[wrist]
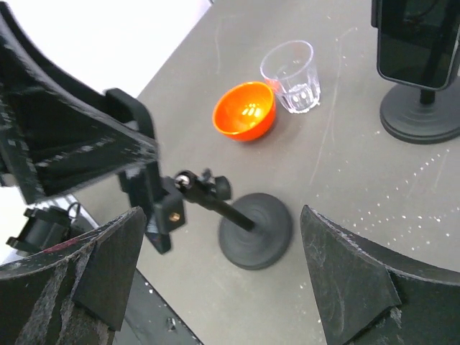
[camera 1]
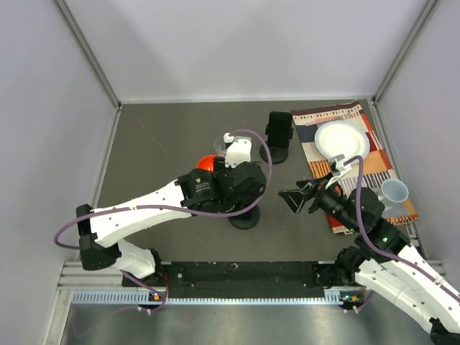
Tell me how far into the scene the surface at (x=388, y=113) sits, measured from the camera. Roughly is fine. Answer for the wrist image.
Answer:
It's roughly 392 mm from the lens.
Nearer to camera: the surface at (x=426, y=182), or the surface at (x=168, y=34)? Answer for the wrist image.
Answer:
The surface at (x=426, y=182) is in front.
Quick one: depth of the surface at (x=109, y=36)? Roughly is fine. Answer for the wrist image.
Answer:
Roughly 732 mm from the viewpoint.
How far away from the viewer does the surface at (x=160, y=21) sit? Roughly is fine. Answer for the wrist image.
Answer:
813 mm from the camera.
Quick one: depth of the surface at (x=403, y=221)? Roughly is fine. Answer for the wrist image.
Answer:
Roughly 331 mm from the viewpoint.
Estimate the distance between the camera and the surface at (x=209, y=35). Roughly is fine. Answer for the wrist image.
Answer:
Maybe 771 mm.
